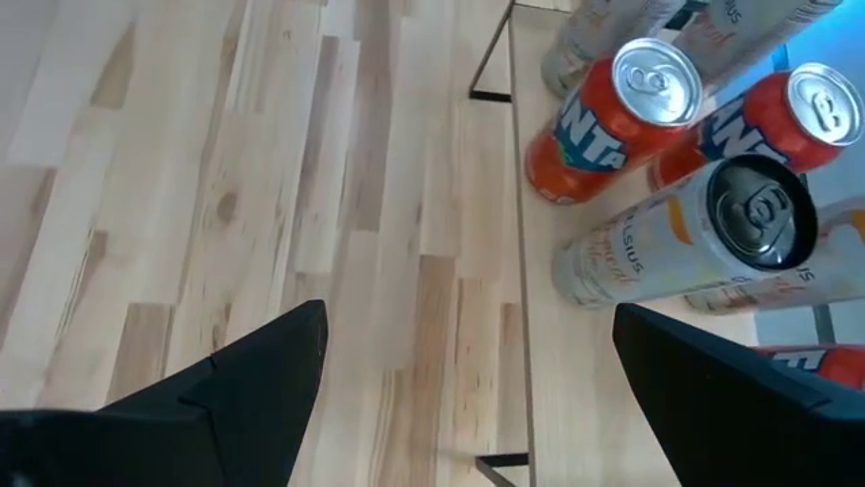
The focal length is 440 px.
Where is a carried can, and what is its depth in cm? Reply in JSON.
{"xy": [719, 232], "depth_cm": 18.4}
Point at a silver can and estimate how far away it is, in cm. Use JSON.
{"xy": [608, 22], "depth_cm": 29.3}
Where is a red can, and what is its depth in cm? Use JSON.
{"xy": [791, 121], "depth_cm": 25.2}
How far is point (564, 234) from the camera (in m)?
0.34
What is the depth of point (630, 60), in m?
0.24
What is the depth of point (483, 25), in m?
0.56
